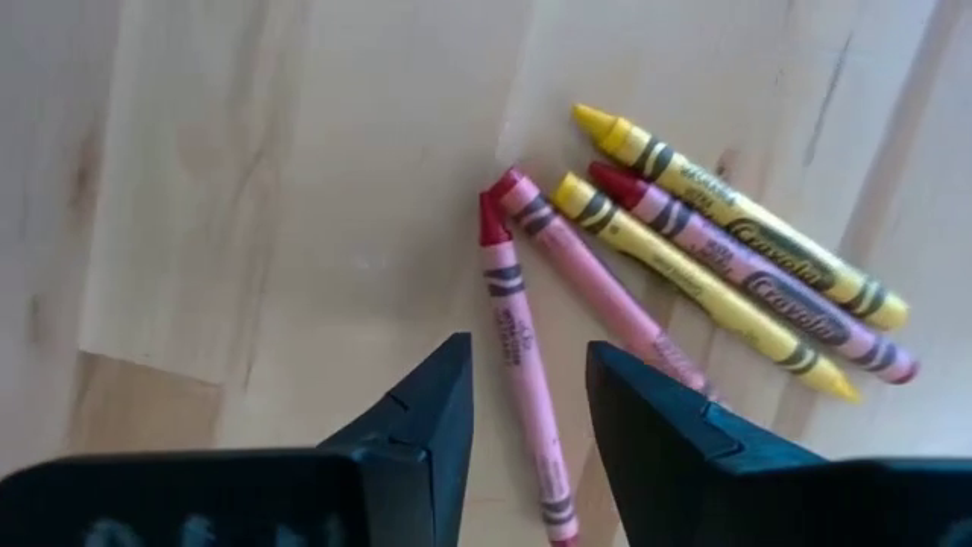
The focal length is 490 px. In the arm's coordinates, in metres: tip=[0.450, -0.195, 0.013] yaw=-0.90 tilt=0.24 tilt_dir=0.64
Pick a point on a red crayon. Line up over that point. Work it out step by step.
Red crayon: pixel (518, 365)
Where the gripper would land: (539, 345)
Gap right in the image ≈ -0.004 m
Gap up in the image ≈ -0.005 m
Image right, in the arm's axes = (cos(yaw), sin(yaw)) = (cos(-0.90), sin(-0.90)) = (0.622, -0.783)
Image up, in the arm's axes = (-sin(yaw), cos(yaw)) = (0.783, 0.622)
Move = gap right × image right + gap up × image up = -0.004 × (0.622, -0.783) + (-0.005) × (0.783, 0.622) = (-0.006, 0.000) m
New position = tip + move = (0.450, -0.195) + (-0.006, 0.000) = (0.444, -0.195) m
Distance to move = √((-0.006)² + 0.000²) = 0.006 m
Lined up before moving (within 0.02 m)? 0.006 < 0.02, so yes
